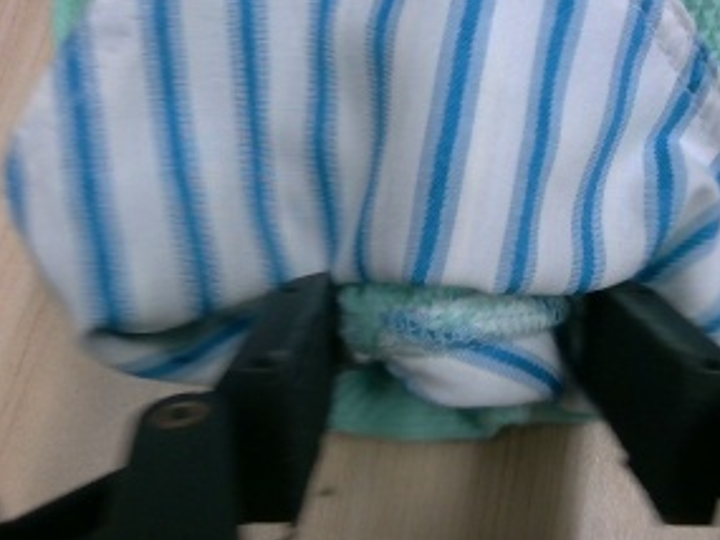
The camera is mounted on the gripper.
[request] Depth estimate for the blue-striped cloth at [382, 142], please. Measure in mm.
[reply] approx. 80 mm
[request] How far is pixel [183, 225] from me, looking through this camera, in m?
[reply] approx. 0.085 m
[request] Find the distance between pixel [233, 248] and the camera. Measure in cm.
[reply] approx. 8.6 cm
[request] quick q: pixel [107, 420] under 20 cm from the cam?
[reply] yep
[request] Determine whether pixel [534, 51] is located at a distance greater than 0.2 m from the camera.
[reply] nope
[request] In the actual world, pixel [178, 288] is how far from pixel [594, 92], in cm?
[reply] approx. 6.8 cm
